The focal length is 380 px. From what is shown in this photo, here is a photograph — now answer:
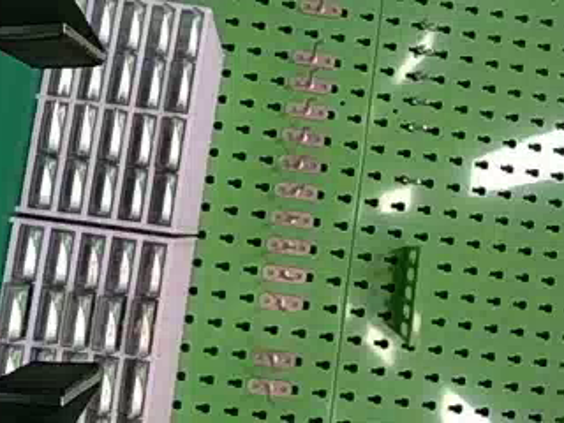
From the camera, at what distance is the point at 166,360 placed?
0.578 m

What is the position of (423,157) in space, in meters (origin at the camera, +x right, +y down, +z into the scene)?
(0.264, -0.100, 0.700)

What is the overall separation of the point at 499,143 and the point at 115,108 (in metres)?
0.663

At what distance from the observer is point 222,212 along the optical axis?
685 mm

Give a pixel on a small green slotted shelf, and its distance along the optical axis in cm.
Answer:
(408,295), 63.4 cm

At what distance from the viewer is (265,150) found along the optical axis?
0.694 m

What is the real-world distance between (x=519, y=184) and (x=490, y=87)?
19.3cm

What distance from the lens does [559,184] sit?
69.8cm

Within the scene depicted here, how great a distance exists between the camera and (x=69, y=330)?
50.8 cm

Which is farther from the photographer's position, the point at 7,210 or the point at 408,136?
the point at 408,136

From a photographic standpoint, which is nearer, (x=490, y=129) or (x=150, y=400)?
(x=150, y=400)

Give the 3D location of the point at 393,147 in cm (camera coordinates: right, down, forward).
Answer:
(20.7, -11.9, 69.8)

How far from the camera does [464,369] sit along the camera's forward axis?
671 millimetres

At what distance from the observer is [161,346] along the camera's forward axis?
0.534m

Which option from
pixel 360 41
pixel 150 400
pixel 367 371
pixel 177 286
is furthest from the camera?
pixel 360 41

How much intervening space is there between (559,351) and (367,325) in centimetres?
36.2

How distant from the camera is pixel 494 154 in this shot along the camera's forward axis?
2.298 ft

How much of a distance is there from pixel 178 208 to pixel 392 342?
0.439m
